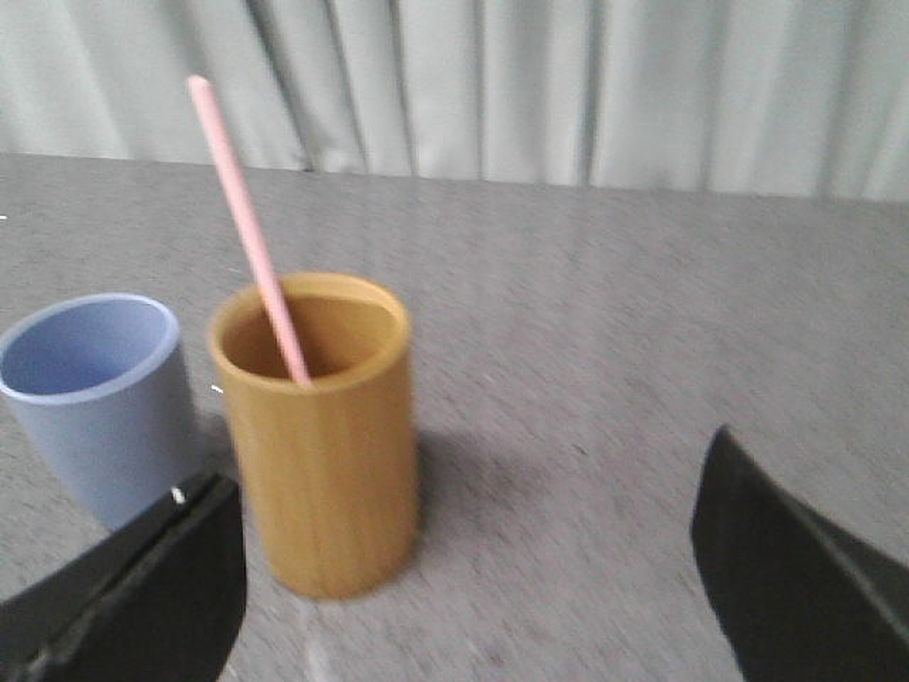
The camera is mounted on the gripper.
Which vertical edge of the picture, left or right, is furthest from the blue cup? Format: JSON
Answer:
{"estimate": "right"}
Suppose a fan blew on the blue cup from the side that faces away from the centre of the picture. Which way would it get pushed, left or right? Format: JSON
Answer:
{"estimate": "right"}
